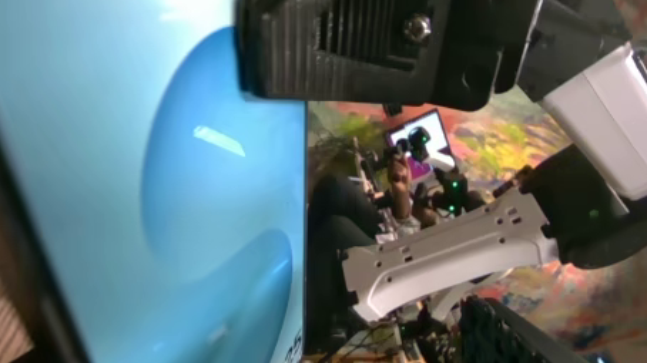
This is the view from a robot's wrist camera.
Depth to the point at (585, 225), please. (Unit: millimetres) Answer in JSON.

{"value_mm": 391}

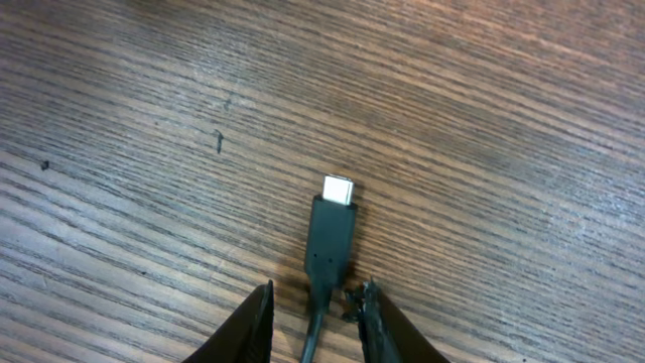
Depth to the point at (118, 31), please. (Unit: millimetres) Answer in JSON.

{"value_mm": 87}

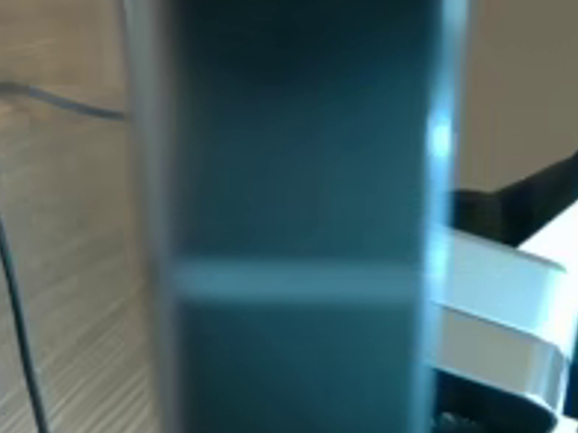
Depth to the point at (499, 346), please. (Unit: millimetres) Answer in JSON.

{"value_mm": 137}

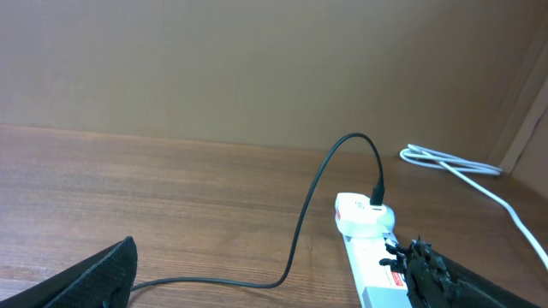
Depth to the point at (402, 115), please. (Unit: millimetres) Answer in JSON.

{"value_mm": 610}

